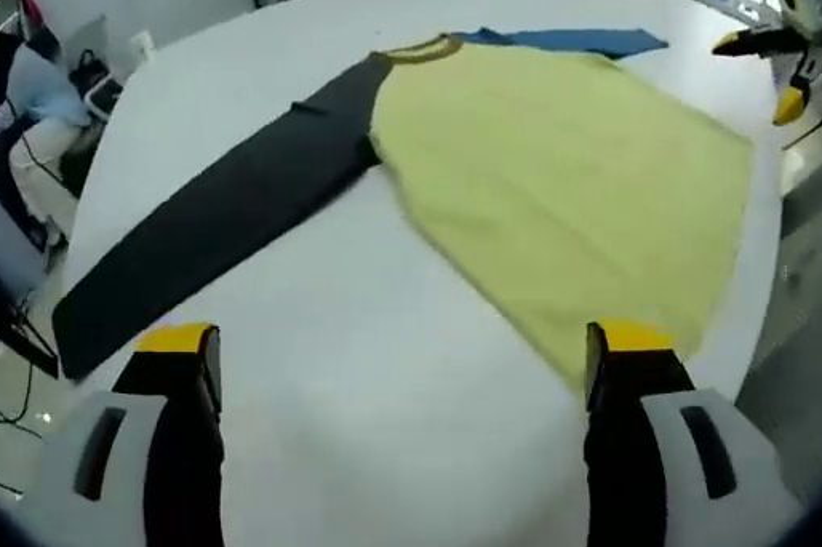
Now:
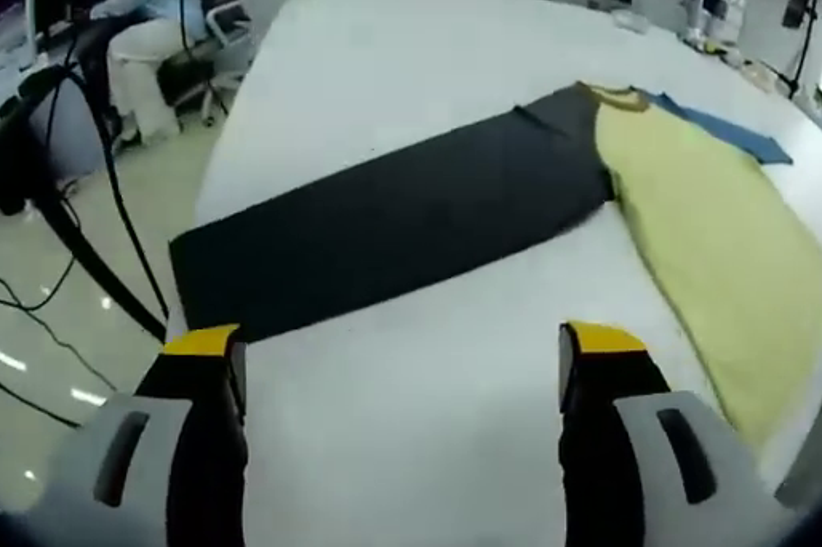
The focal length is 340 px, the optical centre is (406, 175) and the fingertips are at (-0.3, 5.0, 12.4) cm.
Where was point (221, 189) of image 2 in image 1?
[77, 255]
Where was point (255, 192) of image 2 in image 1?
[99, 250]
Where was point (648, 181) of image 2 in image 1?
[425, 130]
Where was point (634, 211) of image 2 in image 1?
[395, 169]
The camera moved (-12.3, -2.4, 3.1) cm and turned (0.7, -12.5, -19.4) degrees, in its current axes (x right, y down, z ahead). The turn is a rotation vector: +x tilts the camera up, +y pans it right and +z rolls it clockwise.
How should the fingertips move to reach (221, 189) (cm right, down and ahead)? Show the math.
Same point in image 1: (77, 255)
Lens distortion: too large to triangulate
Estimated depth ≈ 22.3 cm
Right of the camera ≈ -13.6 cm
Down from the camera ≈ 1.0 cm
From the fingertips = (right, down, depth) - fingertips = (-13.6, 1.0, 22.3) - (-0.3, 5.0, 12.4) = (-13.3, -4.0, 9.9) cm
Between the fingers? no
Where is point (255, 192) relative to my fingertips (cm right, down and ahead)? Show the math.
Same point in image 1: (99, 250)
Lens distortion: too large to triangulate
Estimated depth ≈ 22.3 cm
Right of the camera ≈ -10.7 cm
Down from the camera ≈ 1.2 cm
From the fingertips = (right, down, depth) - fingertips = (-10.7, 1.2, 22.3) - (-0.3, 5.0, 12.4) = (-10.4, -3.8, 9.9) cm
Between the fingers? no
